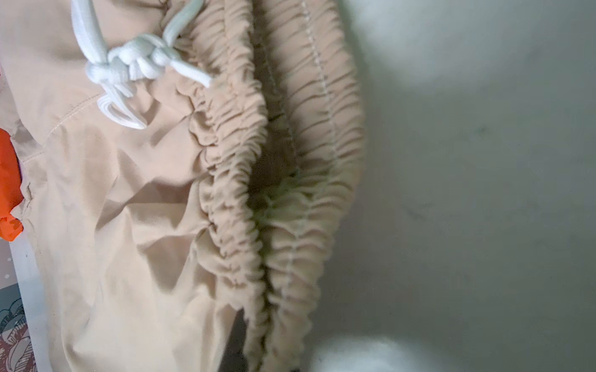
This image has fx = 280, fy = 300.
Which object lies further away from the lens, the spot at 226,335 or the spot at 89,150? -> The spot at 89,150.
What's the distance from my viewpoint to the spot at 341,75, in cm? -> 8.3 centimeters.
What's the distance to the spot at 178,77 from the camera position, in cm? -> 10.3 centimeters.
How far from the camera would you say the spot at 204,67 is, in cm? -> 9.6 centimeters.
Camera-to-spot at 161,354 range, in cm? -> 15.7 centimeters.
